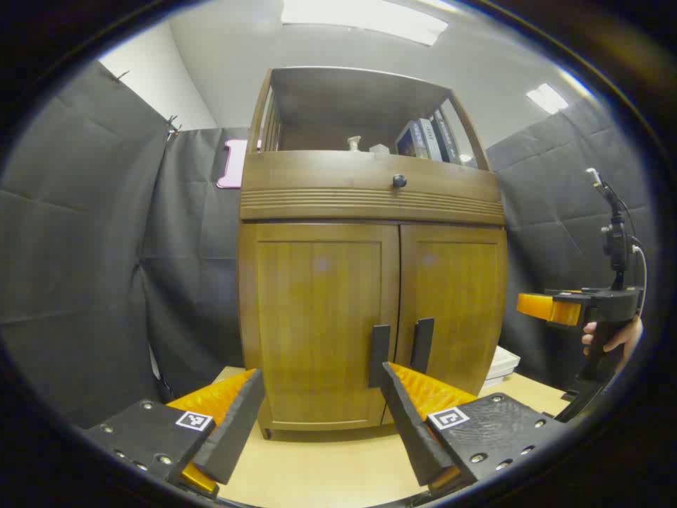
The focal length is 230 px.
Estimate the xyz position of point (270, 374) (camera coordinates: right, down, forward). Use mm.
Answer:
(-134, 280, 386)

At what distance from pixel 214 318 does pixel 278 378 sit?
0.595 meters

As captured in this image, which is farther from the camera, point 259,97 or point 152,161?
point 152,161

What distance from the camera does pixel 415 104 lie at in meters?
0.634

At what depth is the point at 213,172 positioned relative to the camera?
35.84 inches

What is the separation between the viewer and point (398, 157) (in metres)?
0.445

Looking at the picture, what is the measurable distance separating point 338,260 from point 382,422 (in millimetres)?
479

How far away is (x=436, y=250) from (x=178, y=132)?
1436 mm

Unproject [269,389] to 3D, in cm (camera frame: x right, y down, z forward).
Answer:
(-13.9, 33.0, 38.3)

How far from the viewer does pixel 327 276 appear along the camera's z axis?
16.12 inches

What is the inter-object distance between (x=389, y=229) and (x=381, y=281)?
11.5 centimetres

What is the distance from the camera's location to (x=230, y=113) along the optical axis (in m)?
1.785

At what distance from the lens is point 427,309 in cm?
42.5

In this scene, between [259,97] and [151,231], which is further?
[151,231]

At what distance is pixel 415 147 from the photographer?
58.4cm

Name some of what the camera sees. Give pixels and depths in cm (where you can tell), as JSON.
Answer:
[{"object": "small round knob", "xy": [398, 180], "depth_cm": 42.7}, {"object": "pale wooden floor", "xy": [327, 466]}]

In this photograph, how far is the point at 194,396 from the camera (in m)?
0.083

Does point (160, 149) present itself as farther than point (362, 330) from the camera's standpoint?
Yes
